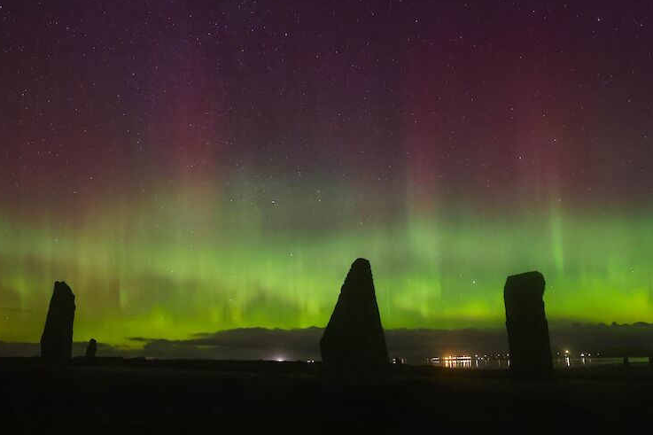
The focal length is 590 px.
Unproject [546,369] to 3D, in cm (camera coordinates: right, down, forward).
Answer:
(703, 489, 1818)

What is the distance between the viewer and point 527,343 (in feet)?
61.1

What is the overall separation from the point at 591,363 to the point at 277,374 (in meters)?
44.4

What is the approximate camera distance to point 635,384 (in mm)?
14700

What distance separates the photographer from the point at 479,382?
14975 mm

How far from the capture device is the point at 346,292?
20687 millimetres

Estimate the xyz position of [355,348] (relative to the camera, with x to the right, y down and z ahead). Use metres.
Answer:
(1.04, 4.37, 19.71)

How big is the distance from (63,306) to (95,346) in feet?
75.7

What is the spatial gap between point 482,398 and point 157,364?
1652 cm

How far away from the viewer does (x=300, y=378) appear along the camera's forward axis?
15179 mm

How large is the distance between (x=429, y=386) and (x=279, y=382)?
3.64 metres

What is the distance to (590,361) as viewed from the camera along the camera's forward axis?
5669cm

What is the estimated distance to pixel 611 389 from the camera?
1343 centimetres

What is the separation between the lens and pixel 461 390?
1286 cm

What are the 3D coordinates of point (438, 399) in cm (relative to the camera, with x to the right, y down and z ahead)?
(232, 373, 1197)

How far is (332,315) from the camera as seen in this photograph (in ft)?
67.8

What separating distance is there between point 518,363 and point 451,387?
6.33m
